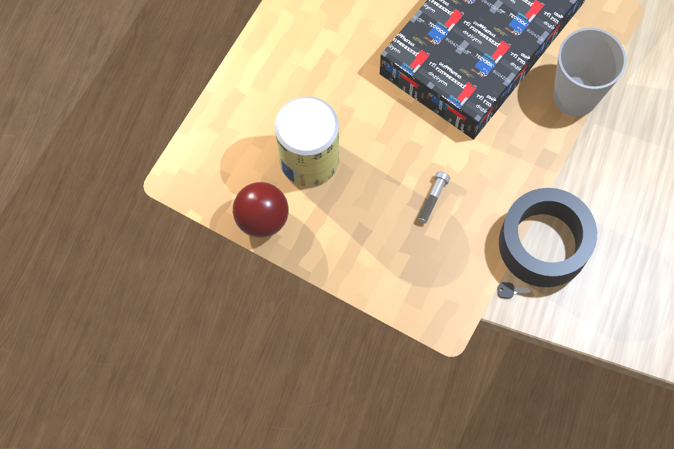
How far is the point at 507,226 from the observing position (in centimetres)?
135.2

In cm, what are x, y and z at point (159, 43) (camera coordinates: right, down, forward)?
(-34.8, -35.3, 225.8)

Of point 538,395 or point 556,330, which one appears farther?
point 538,395

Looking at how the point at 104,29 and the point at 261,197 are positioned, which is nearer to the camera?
the point at 261,197

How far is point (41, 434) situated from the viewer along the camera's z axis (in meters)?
2.016

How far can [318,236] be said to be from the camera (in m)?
1.401

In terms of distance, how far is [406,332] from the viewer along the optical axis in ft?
4.468

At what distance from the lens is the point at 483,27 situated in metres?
1.427

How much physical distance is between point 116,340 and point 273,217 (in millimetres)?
816

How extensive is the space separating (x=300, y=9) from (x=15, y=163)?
89.5cm

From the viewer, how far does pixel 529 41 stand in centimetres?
142.0

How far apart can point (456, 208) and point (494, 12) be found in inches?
9.80

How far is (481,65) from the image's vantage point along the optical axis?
141.0 cm

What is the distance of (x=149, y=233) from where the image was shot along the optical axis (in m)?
2.133

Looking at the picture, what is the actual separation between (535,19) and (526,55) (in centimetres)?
5.1

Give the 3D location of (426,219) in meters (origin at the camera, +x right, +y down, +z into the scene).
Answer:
(0.108, -0.006, 1.394)

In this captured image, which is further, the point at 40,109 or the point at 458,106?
the point at 40,109
